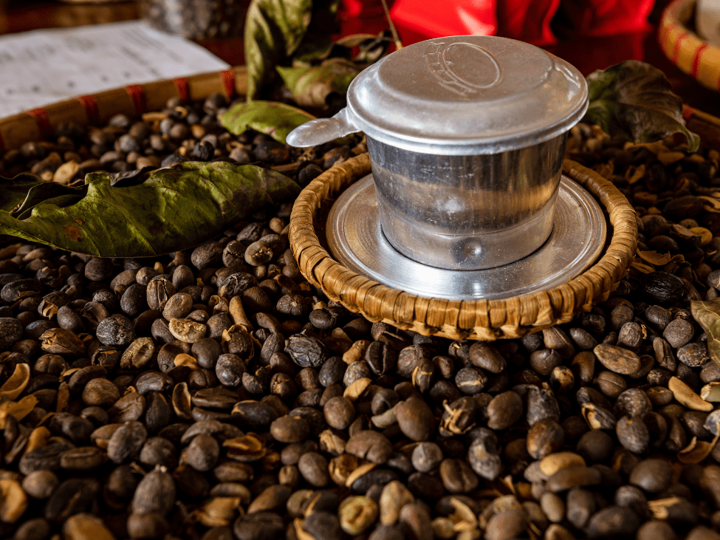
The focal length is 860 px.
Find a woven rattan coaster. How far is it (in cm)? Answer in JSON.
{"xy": [458, 310], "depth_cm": 24.0}
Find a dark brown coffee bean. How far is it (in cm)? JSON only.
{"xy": [573, 478], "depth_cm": 22.2}
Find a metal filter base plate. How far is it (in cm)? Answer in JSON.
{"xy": [465, 285], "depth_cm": 25.7}
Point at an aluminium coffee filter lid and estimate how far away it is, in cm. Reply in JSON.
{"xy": [467, 95], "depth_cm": 23.1}
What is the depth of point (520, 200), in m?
0.248
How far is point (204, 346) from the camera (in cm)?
26.5
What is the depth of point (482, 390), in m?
0.251
